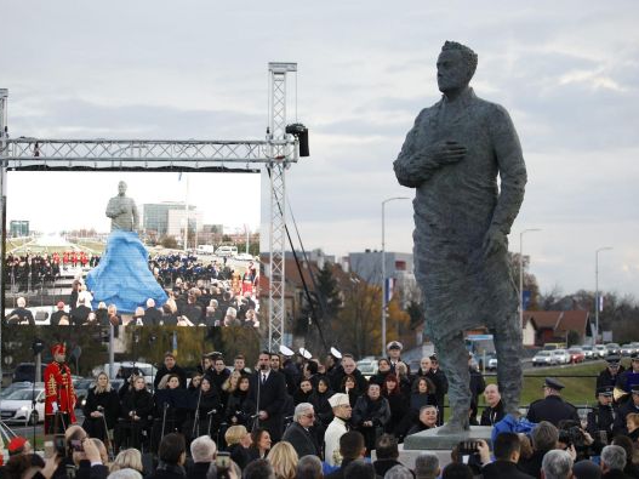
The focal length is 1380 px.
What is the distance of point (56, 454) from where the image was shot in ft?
32.9

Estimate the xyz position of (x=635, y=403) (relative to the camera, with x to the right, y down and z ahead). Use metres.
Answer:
(3.35, 1.73, 14.55)

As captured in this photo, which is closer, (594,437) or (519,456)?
(519,456)

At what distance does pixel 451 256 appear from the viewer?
10.9m

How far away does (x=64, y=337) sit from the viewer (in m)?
53.3

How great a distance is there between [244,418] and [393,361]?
87.9 inches

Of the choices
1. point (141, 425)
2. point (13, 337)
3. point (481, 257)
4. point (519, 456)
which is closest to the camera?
point (519, 456)

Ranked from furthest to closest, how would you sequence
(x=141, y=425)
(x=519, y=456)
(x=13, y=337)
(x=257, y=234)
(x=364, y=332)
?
(x=364, y=332), (x=13, y=337), (x=257, y=234), (x=141, y=425), (x=519, y=456)

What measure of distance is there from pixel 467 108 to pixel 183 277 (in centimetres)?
2378

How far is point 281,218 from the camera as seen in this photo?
1175 inches

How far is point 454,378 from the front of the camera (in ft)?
36.6

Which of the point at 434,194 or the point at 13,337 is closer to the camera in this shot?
the point at 434,194

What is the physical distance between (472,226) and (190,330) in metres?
46.0

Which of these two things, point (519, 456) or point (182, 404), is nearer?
point (519, 456)

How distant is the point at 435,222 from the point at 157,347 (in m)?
43.5

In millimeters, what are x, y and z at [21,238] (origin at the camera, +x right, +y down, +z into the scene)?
(-7436, -30, 34445)

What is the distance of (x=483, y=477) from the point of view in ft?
27.4

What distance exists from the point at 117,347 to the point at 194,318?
26.7 m

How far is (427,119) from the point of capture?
1108 centimetres

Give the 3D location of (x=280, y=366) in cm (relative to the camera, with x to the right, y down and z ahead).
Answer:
(-57, 186, 2013)

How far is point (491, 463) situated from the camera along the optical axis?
8108 mm

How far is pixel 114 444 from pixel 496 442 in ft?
41.4

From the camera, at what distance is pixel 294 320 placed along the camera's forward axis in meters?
74.2
